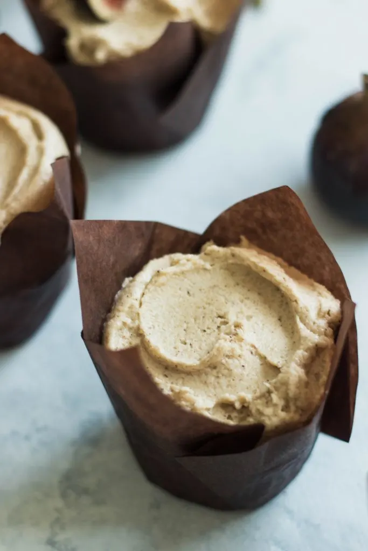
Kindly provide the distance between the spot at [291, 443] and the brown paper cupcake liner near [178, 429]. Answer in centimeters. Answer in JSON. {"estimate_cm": 3.0}
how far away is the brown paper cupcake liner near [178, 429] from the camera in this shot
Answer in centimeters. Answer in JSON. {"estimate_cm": 26.0}
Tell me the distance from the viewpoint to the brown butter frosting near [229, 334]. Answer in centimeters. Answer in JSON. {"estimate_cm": 27.6}
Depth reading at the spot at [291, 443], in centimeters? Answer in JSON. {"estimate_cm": 26.0}
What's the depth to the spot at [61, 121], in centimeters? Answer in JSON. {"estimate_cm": 34.8}
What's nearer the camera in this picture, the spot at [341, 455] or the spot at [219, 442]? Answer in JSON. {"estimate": "spot at [219, 442]"}
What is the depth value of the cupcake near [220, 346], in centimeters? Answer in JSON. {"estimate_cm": 27.1}
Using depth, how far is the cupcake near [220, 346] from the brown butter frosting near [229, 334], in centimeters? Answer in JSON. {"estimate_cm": 0.6}
